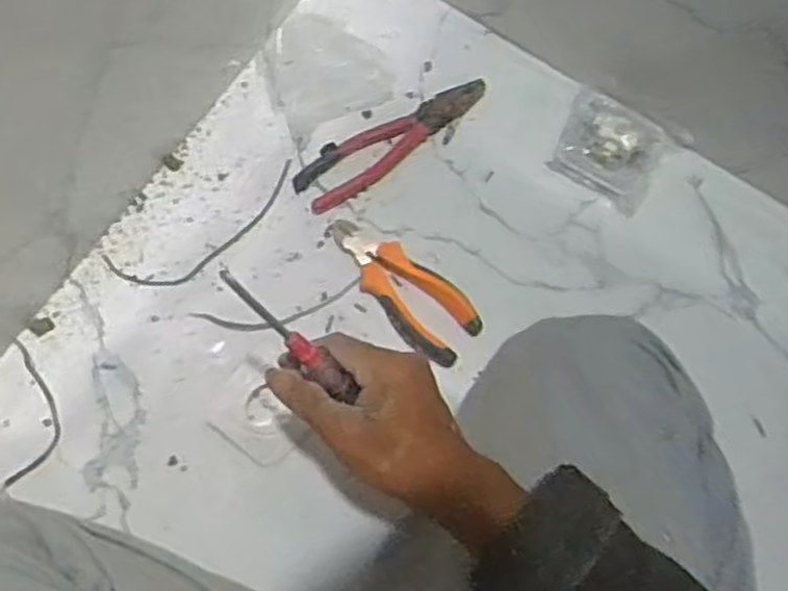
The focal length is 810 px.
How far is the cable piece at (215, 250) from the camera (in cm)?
71.1
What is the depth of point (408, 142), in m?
0.724
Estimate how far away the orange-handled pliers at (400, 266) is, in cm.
69.2
